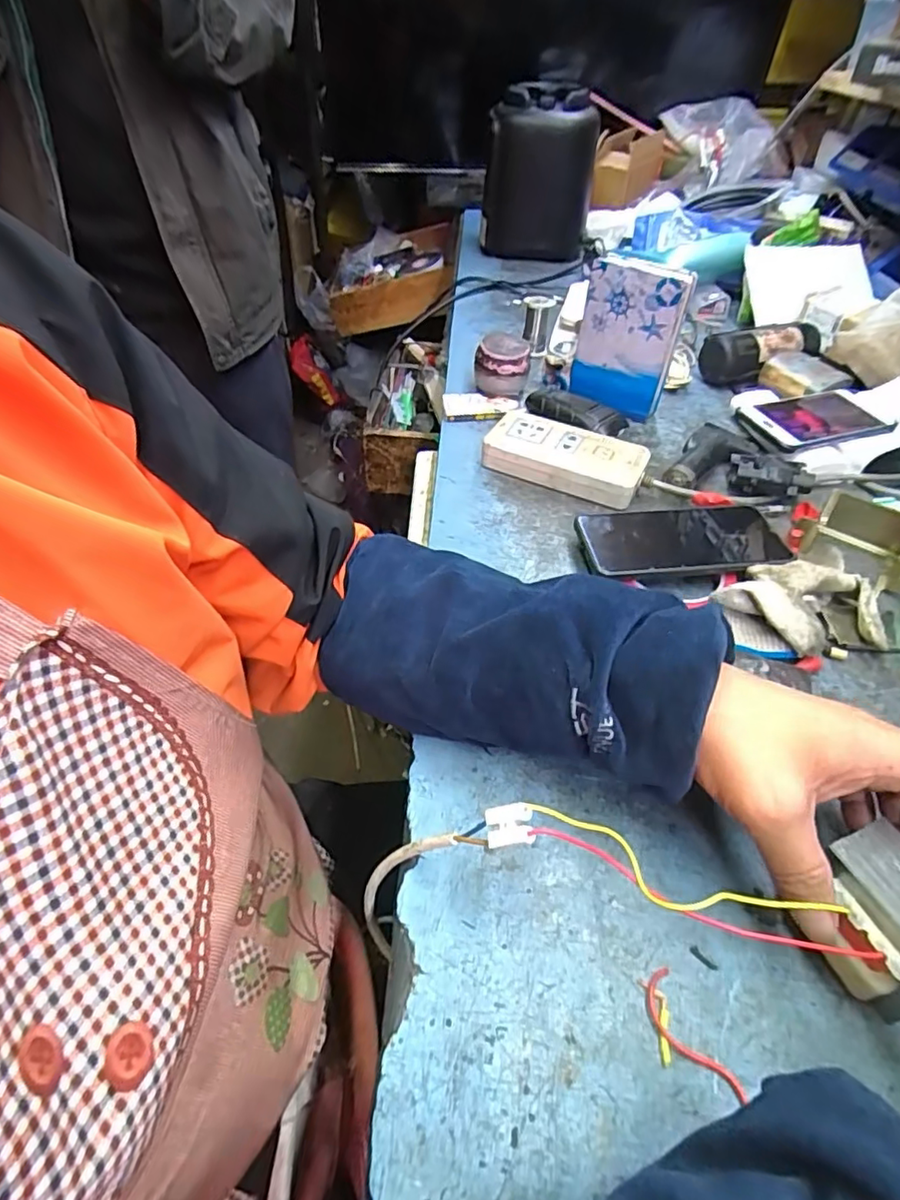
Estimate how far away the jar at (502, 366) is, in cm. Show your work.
Endpoints: (501, 332), (501, 398)
Actual size ≈ 7.5 cm
Size in the image = 398 − 332 = 66 px
Focal length ≈ 580 px
Distance from the camera = focal length × actual size / size in the image = 580 × 7.5 / 66 = 65.9 cm
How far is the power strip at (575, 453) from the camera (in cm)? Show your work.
Endpoints: (485, 435), (641, 484)
Actual size ≈ 15.7 cm
Size in the image = √((641 − 485)² + (484 − 435)²) = 164 px
Distance from the camera = focal length × actual size / size in the image = 580 × 15.7 / 164 = 55.5 cm
